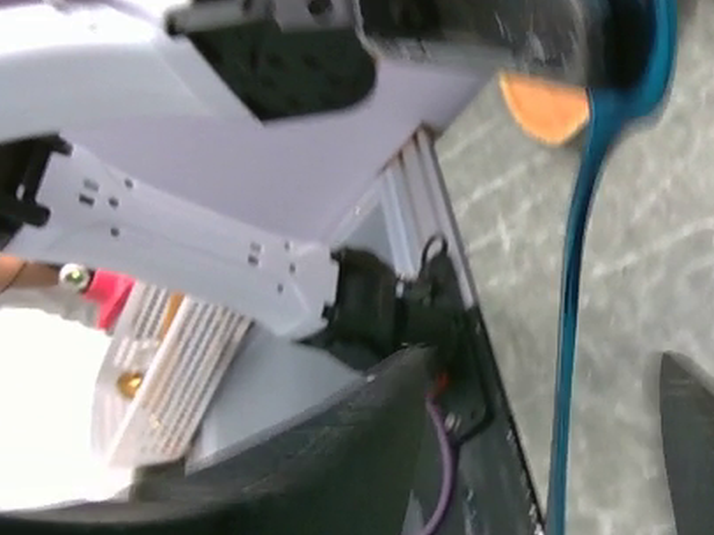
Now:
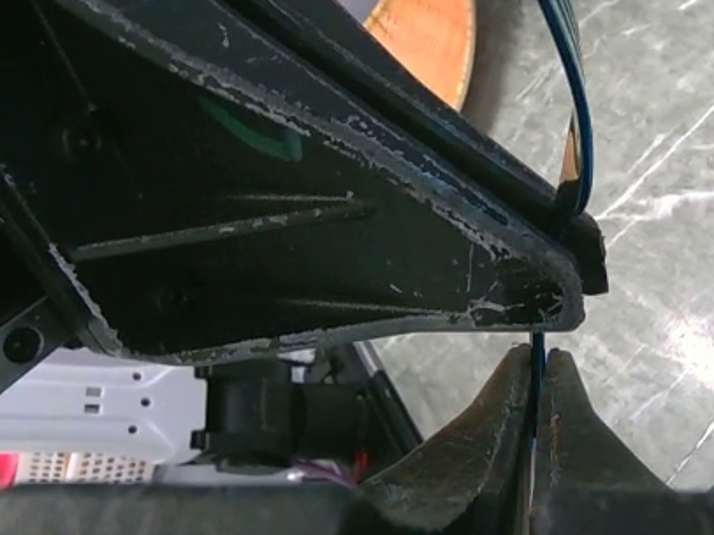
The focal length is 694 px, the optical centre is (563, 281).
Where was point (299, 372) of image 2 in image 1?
[401, 288]
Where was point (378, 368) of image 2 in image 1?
[474, 302]
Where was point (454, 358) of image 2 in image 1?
[548, 314]
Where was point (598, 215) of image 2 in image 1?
out of view
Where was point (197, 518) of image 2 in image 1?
on the gripper
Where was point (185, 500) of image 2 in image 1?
on the gripper
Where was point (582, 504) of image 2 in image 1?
on the gripper
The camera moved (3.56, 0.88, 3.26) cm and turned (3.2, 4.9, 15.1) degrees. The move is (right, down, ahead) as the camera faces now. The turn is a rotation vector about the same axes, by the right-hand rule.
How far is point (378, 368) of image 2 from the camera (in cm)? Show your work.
Match in image 1: (474, 302)
Lens distortion: small
With the camera's turn undone = (474, 302) rotated by (-3.2, -4.9, -15.1) degrees = (427, 372)
Shift in x = 427 − 378 = 49 px
Pixels from centre = 427 − 563 = -136 px
Depth = (focal length × move right − pixels from centre × move ahead) ÷ shift = (694 × 3.56 − (-136) × 3.26) ÷ 49 = (2470.64 − (-443.36)) ÷ 49 = 2914 ÷ 49 = 59.5 cm
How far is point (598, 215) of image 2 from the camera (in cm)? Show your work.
Match in image 1: out of view, so can't triangulate
Estimated depth ≈ 46.0 cm
